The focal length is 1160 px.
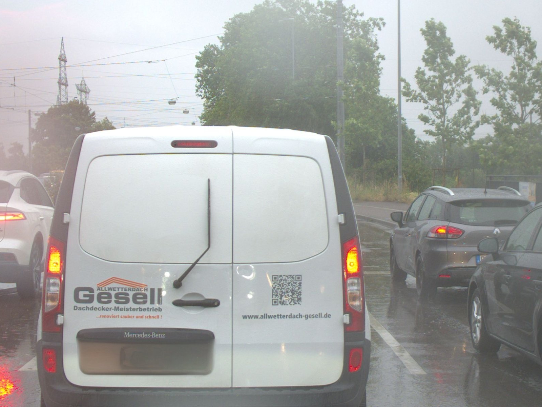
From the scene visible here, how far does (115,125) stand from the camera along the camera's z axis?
5.77 meters

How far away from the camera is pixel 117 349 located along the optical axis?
5.76 m

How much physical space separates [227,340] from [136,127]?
1.15 m

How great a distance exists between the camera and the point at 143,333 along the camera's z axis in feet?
18.9

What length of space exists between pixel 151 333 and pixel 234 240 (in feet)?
2.03

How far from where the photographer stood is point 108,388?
5728 mm

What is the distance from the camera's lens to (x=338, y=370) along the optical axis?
5.79 metres

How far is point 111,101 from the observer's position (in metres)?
5.76

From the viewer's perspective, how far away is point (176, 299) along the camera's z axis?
5.79m

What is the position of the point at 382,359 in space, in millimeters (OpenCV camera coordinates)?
(562, 775, 5839)

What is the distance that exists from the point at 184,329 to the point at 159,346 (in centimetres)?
15

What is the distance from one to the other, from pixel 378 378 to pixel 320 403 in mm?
314

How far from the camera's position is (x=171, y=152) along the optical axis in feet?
19.1

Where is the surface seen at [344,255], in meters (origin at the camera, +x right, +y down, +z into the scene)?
(0.37, 0.26, 5.85)

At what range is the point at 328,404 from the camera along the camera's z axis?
5.73 metres

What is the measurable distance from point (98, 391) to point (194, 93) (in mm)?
1537

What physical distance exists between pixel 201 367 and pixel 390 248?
112cm

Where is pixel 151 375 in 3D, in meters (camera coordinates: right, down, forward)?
(-0.59, 0.84, 5.74)
